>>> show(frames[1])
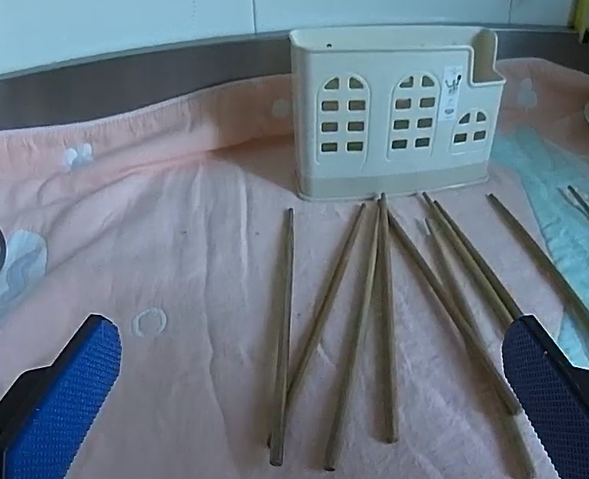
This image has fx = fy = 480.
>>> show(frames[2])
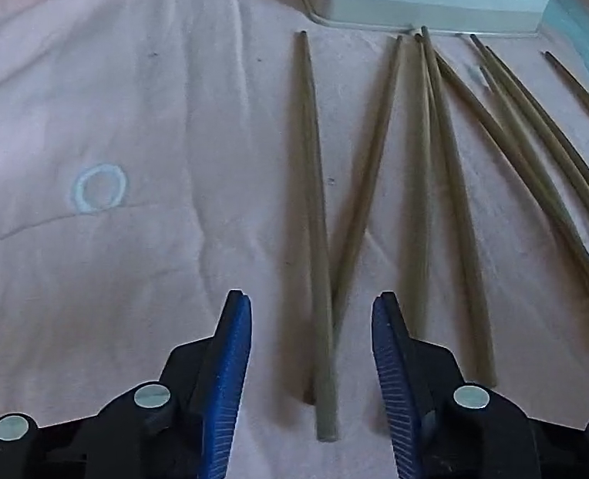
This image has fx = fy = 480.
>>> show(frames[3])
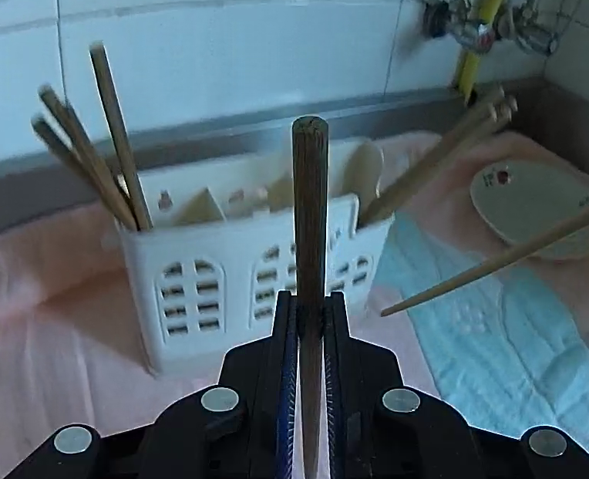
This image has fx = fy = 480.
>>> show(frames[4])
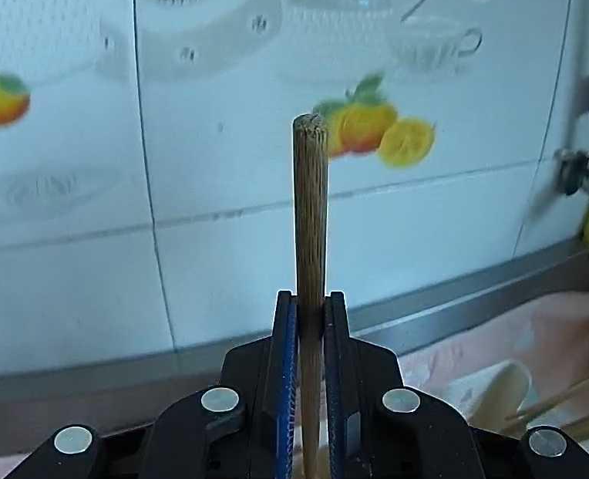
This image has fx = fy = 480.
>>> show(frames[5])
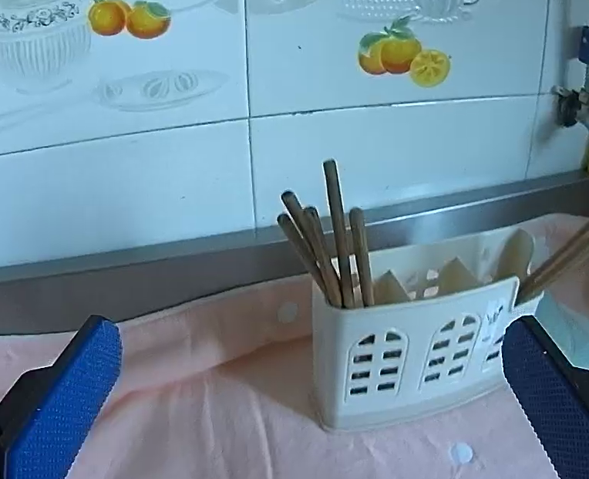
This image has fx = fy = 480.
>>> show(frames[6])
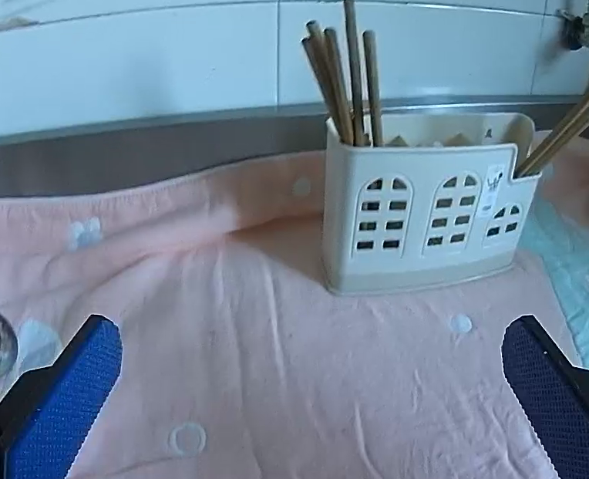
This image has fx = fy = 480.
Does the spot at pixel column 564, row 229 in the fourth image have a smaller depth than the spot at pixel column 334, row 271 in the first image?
no
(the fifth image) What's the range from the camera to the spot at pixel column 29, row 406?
around 7.8 cm
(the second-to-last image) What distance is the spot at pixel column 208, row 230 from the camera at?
around 43.8 cm
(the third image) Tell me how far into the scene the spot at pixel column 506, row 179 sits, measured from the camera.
around 56.4 cm
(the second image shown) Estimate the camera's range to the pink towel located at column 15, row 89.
around 22.4 cm
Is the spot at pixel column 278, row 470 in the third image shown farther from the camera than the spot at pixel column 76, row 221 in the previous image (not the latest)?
no
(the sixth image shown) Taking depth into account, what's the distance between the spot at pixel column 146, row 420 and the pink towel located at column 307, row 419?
around 11.1 cm
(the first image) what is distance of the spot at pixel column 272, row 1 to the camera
around 46.2 cm
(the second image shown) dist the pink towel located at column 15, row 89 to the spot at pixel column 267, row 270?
around 17.8 cm
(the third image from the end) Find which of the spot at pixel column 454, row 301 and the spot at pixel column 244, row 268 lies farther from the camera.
the spot at pixel column 454, row 301
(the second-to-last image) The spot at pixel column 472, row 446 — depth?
around 35.7 cm
